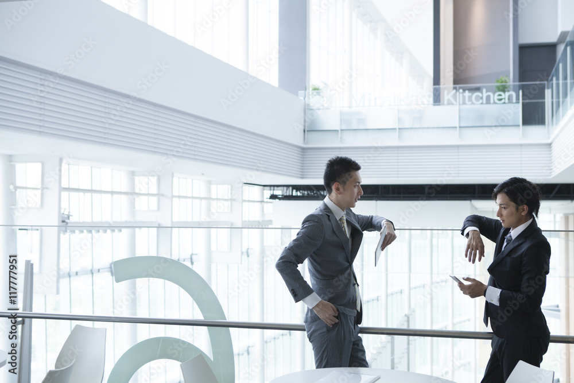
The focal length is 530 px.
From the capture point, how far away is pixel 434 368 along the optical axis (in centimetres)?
1438

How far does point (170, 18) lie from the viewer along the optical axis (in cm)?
973

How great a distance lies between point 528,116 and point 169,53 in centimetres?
806

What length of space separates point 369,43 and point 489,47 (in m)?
4.16

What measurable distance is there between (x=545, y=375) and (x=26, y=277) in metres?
2.68

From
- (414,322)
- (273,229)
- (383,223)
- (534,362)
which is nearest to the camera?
(534,362)

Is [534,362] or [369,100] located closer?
[534,362]

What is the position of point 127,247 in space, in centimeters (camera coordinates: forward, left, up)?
(332, 100, -35)

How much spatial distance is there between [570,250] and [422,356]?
398 inches

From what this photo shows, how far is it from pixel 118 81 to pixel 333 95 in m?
7.06

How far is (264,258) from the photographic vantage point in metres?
3.81

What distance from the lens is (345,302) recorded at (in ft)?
7.77

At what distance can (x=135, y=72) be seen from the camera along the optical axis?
7.61 m

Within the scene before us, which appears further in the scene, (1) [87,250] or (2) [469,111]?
(2) [469,111]

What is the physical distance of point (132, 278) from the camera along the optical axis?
322cm

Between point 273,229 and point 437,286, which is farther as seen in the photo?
point 437,286

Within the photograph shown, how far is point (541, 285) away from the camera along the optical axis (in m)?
2.03

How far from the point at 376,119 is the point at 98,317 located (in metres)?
11.0

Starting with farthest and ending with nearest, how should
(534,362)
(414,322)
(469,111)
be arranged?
(469,111)
(414,322)
(534,362)

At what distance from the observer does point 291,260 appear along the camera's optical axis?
2.23 meters

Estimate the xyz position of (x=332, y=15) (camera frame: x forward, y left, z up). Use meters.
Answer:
(16.70, -1.44, 5.55)

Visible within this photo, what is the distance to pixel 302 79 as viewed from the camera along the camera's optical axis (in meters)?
13.8

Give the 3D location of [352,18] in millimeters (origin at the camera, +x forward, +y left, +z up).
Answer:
(17188, -2130, 5600)
